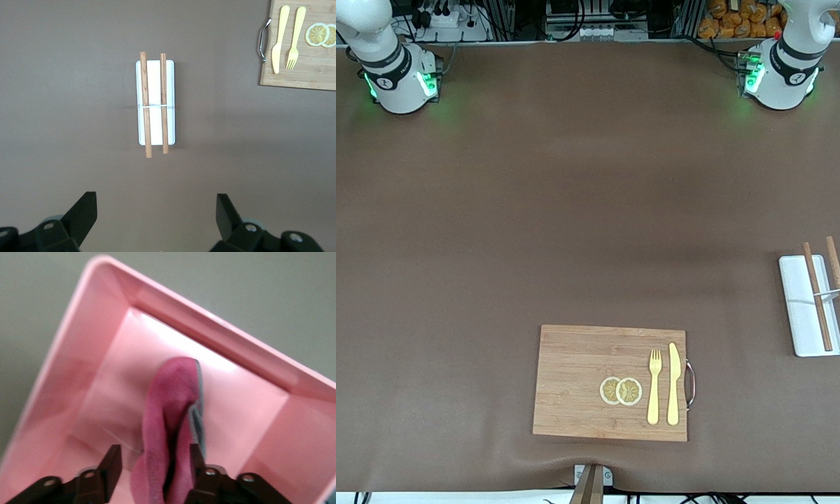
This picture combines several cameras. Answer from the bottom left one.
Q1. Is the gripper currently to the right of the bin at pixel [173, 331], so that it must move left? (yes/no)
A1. no

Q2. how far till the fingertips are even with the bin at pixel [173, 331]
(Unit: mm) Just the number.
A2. 90

